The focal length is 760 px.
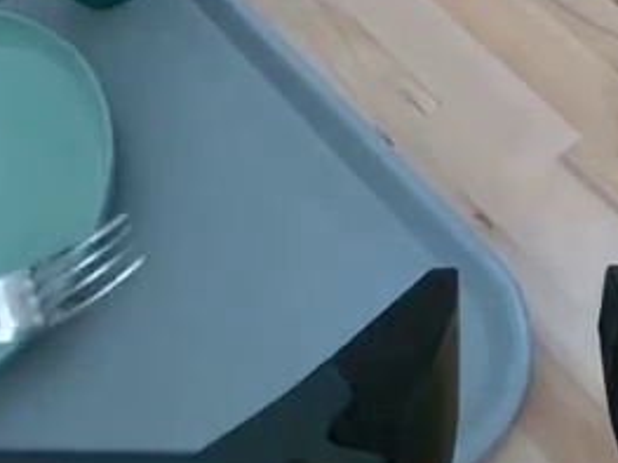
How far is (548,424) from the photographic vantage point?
0.359 m

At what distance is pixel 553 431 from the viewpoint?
35.7 centimetres

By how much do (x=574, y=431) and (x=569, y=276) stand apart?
3.03 inches

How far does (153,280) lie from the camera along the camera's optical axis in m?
0.444

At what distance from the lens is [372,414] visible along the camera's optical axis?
2.60 inches

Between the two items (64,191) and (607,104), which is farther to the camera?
(64,191)

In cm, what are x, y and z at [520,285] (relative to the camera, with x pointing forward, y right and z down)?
(38.5, 11.0, 2.8)

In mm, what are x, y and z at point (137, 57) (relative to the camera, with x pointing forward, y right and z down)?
(504, -105, -111)

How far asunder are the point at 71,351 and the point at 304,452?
1.324 ft

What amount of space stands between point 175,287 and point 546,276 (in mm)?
200

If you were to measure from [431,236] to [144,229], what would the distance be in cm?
16.5

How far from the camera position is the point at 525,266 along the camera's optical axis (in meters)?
0.388

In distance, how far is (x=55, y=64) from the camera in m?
0.498

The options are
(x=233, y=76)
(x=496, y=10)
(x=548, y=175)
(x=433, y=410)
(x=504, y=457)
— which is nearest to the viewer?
(x=433, y=410)

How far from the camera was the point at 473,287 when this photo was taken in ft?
1.261

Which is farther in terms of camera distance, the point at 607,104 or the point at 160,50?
the point at 160,50

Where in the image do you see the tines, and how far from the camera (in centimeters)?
(85, 266), 44.6 centimeters

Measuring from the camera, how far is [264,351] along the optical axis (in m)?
0.411
